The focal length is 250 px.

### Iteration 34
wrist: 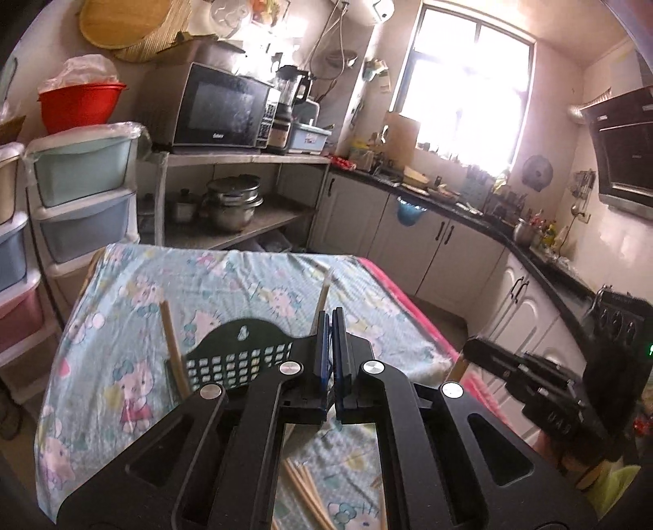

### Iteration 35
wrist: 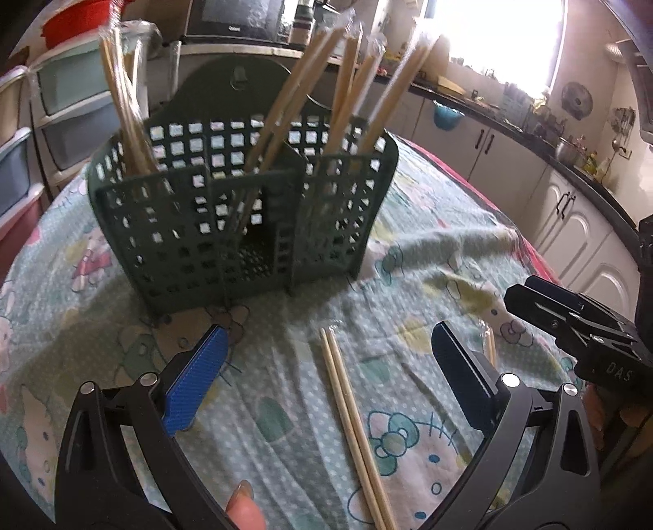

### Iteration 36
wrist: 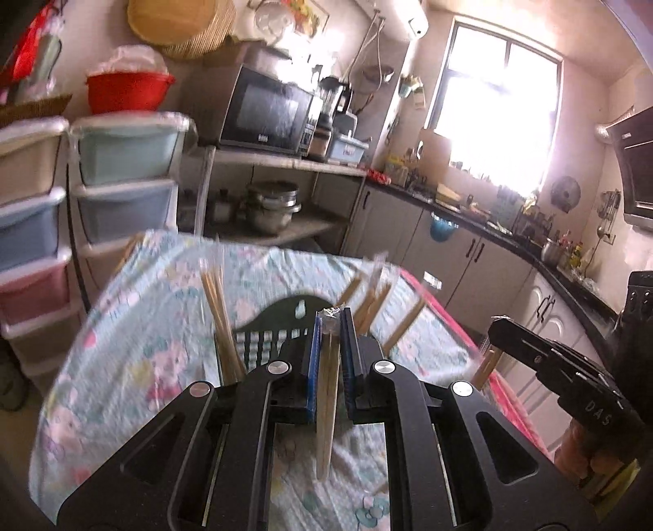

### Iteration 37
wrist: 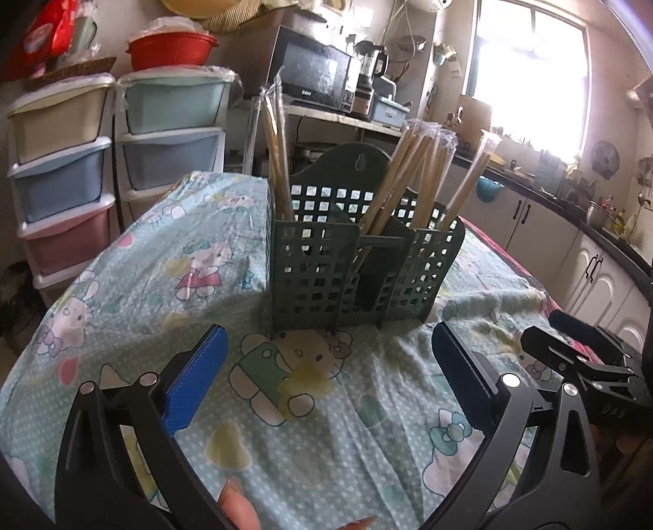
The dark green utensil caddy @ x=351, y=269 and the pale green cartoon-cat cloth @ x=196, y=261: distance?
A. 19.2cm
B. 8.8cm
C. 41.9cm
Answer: A.
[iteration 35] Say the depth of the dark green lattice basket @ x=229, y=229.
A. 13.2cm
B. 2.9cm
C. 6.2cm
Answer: A.
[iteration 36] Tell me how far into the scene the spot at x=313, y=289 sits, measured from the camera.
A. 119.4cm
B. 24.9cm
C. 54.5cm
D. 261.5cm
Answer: C.
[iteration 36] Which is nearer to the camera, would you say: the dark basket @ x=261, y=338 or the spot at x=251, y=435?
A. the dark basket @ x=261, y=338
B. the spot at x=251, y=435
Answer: B.
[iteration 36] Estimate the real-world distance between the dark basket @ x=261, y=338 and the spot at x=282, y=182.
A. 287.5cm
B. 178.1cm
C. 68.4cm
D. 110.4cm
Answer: D.
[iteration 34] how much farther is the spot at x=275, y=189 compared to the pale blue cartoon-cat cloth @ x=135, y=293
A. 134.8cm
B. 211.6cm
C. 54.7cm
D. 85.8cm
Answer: A.
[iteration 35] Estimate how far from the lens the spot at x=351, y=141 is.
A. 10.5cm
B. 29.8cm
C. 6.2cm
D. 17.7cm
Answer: D.
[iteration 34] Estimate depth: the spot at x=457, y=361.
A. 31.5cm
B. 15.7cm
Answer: B.
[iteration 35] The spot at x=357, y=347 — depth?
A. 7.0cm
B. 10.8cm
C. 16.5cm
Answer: C.
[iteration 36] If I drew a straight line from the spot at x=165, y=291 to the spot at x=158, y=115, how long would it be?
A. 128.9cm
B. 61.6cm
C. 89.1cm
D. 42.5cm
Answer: D.
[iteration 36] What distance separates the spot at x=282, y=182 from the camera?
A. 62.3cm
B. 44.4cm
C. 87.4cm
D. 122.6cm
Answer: D.
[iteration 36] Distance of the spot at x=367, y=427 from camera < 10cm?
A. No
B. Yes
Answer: A.
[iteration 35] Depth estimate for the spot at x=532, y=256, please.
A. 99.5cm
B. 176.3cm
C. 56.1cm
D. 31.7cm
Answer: D.
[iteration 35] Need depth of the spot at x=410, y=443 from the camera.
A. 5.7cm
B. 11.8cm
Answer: B.
